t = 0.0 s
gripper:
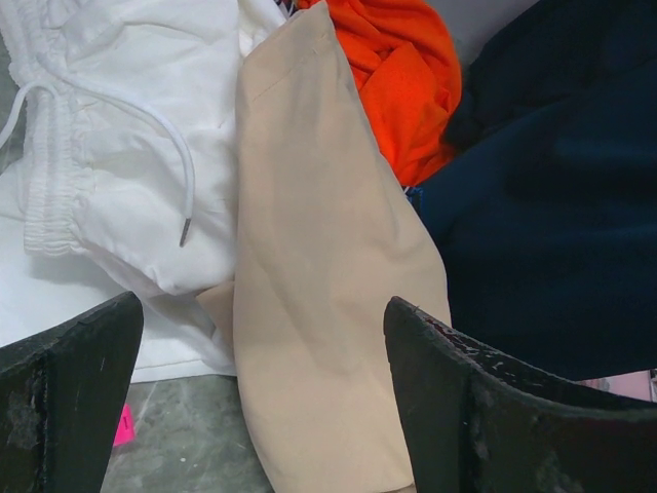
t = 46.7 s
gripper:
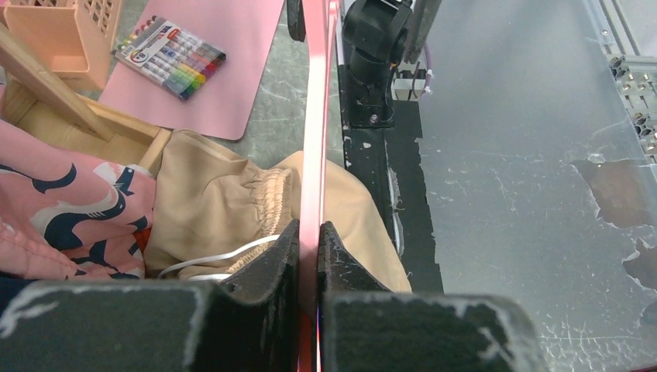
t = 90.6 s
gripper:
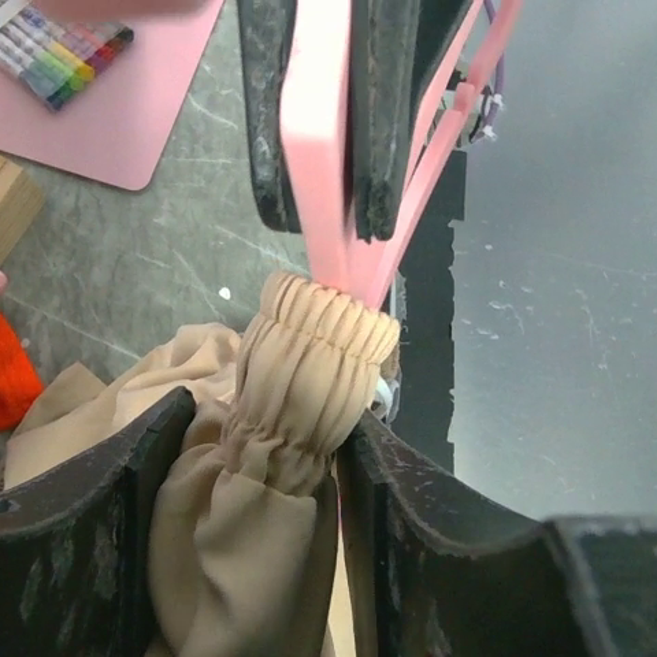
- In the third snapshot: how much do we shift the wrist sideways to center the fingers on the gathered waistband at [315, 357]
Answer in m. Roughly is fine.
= right by 0.01
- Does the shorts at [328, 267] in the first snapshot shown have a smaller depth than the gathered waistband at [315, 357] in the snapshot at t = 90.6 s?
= nope
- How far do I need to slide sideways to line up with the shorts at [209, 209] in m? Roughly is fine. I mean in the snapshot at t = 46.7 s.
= left by 0.14
